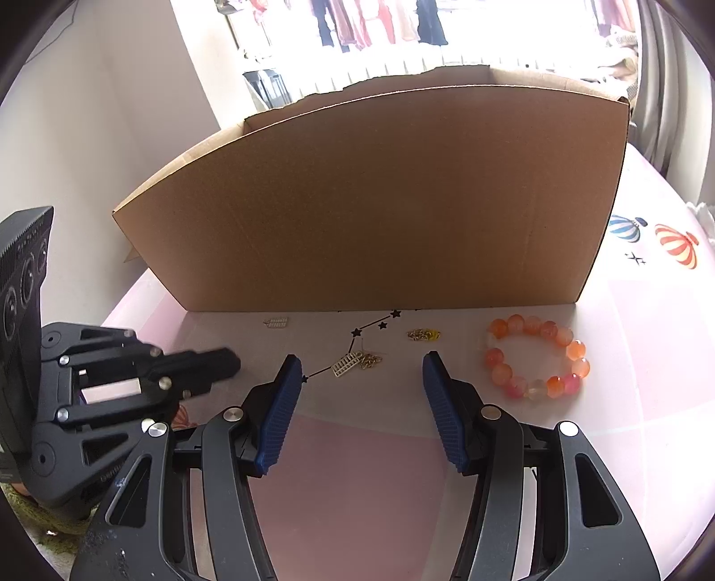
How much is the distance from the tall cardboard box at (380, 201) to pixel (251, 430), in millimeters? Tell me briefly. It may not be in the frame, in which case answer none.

Estimated: 100 millimetres.

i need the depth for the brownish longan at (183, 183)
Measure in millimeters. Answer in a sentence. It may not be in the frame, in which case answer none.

none

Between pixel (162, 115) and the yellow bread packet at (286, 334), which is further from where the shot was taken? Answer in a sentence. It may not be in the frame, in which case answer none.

none

